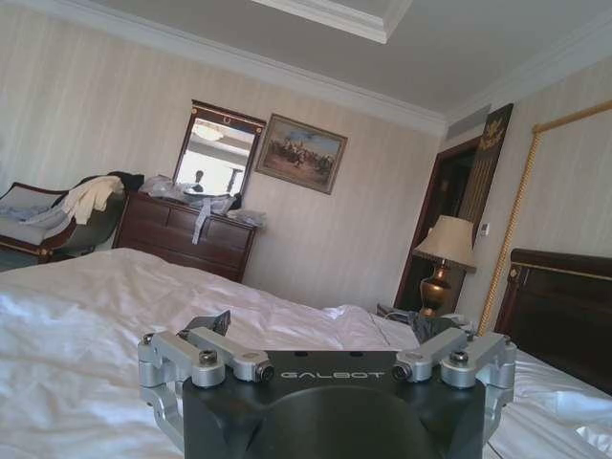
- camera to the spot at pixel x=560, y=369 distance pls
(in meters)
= 1.661
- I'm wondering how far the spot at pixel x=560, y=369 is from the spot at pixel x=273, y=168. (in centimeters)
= 287.9
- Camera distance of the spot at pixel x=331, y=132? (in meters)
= 3.843
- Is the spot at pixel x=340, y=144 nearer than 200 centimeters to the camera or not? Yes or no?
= No.
